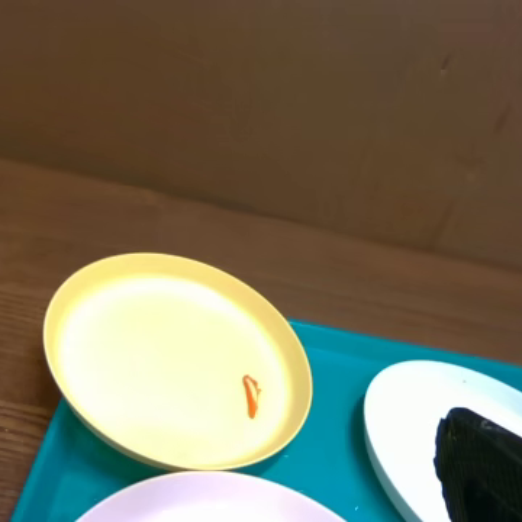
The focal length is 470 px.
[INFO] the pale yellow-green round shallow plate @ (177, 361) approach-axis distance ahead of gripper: 19.9 cm
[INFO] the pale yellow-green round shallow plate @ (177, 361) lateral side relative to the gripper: left
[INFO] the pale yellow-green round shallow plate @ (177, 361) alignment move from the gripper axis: left by 2.3 cm / down by 13.9 cm
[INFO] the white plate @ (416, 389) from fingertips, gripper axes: right by 16.0 cm / down by 17.5 cm / forward by 21.2 cm
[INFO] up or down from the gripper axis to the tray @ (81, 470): down
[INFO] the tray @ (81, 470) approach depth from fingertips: 11.0 cm
